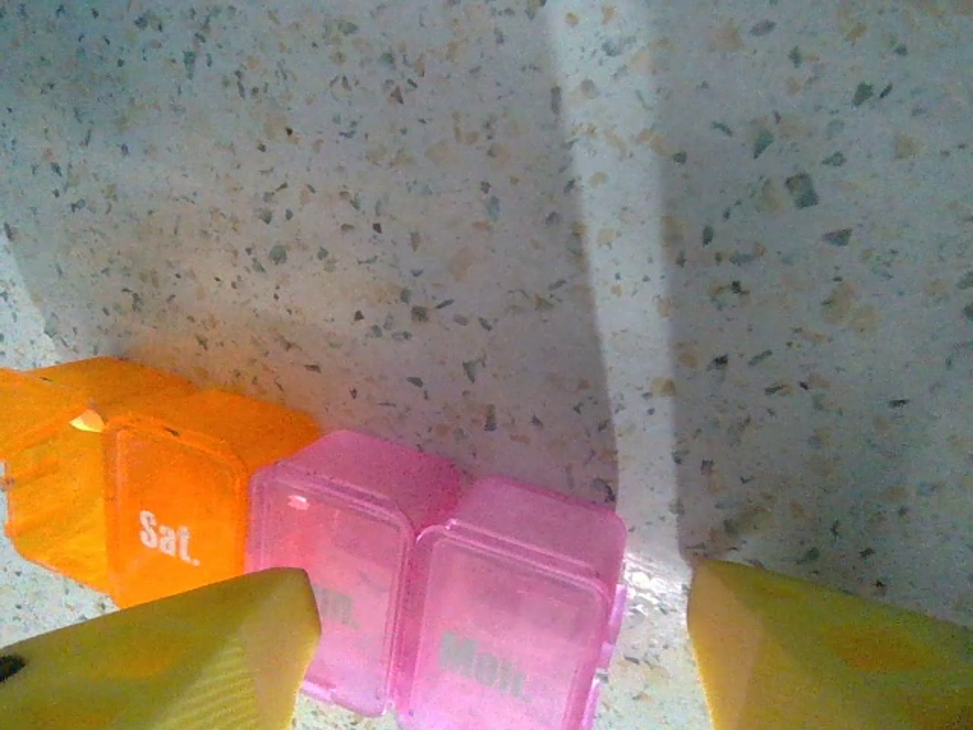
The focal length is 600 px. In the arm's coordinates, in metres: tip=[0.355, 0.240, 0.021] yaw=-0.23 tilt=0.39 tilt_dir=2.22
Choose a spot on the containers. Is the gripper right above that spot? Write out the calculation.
Containers: pixel (327, 555)
Spot straight below the gripper: (497, 592)
Error right in the picture ~ -0.022 m
Error up in the picture ~ 0.008 m
Picture right, in the arm's axes = (cos(yaw), sin(yaw)) = (cos(-0.23), sin(-0.23)) = (0.974, -0.228)
Picture up, in the arm's axes = (-sin(yaw), cos(yaw)) = (0.228, 0.974)
Move = error right * picture right + error up * picture up = -0.022 * (0.974, -0.228) + 0.008 * (0.228, 0.974) = (-0.020, 0.013) m
New position = tip + move = (0.355, 0.240) + (-0.020, 0.013) = (0.335, 0.253) m
Distance to move = sqrt((-0.020)**2 + 0.013**2) = 0.024 m
Lined up (within 0.02 m)? 0.024 >= 0.02, so no
